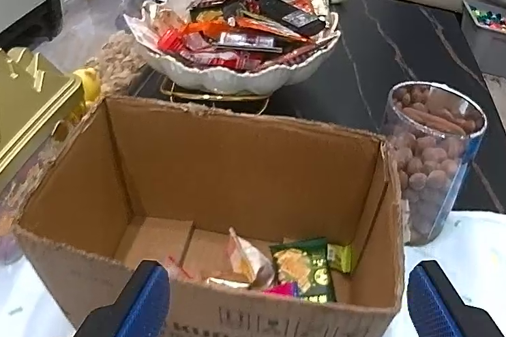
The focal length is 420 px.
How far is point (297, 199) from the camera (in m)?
0.361
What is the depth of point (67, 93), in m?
0.410
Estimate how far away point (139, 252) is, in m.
0.377
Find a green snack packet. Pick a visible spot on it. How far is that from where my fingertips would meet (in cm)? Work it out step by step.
Where the fingertips would meet: at (292, 267), depth ≈ 12.9 cm
Green snack packet: at (299, 262), depth ≈ 35.3 cm
Forward = object depth − fingertip depth = 35.3 − 12.9 = 22.4 cm
Right of the fingertips ≈ 0.8 cm
Down from the fingertips ≈ 5.8 cm
Distance = √(forward² + right² + down²) = √(22.4² + 0.8² + 5.8²) = 23.2 cm
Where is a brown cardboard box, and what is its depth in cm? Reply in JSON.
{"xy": [155, 179], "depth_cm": 37.1}
